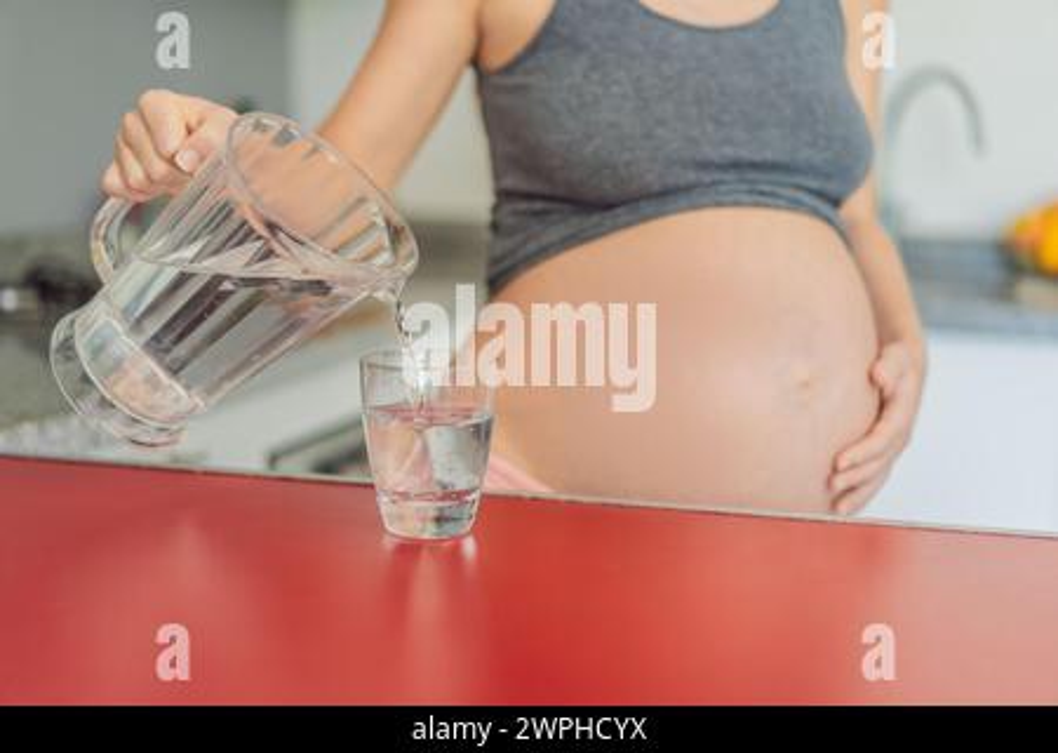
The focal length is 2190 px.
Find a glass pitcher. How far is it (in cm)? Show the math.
Pixel: (226, 278)
Edge pixels: (67, 396), (363, 175)
Size in pixels = √((363 − 67)² + (396 − 175)²) = 369 px
Real size ≈ 20.4 cm
Depth = focal length × real size ÷ size in pixels = 2190 × 20.4 ÷ 369 = 121.1 cm
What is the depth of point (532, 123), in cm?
159.8
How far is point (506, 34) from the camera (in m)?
1.573
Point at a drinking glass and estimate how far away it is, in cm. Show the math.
Pixel: (424, 441)
Edge pixels: (412, 349), (438, 537)
Size in pixels = √((438 − 412)² + (537 − 349)²) = 190 px
Real size ≈ 11.1 cm
Depth = focal length × real size ÷ size in pixels = 2190 × 11.1 ÷ 190 = 127.9 cm
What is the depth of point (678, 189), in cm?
160.4
